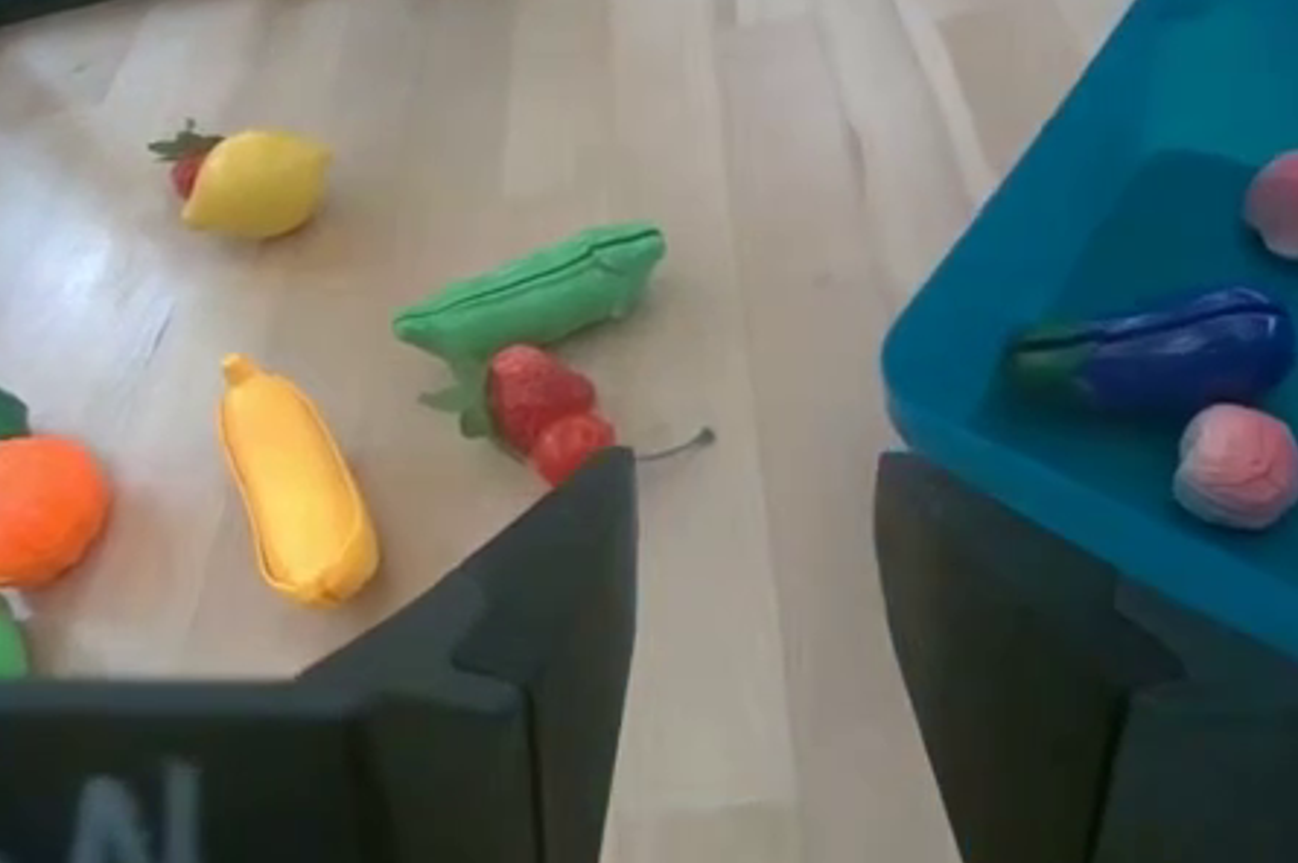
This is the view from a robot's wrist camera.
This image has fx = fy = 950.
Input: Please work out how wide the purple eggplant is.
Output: 0.028 m, roughly.
